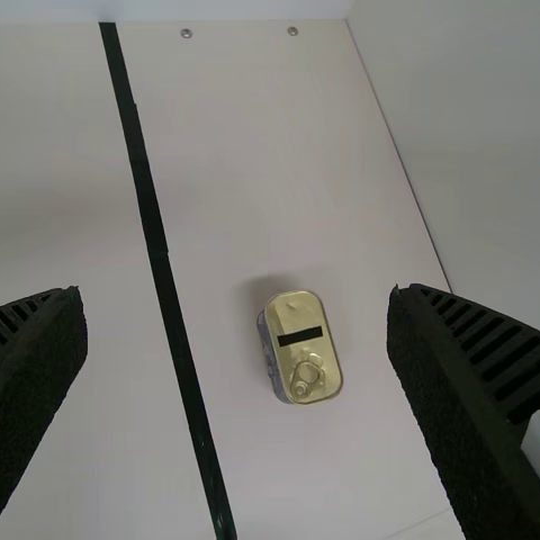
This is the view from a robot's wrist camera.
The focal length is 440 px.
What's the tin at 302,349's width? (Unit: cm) approximately 6.3 centimetres
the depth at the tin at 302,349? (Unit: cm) approximately 39.6 centimetres
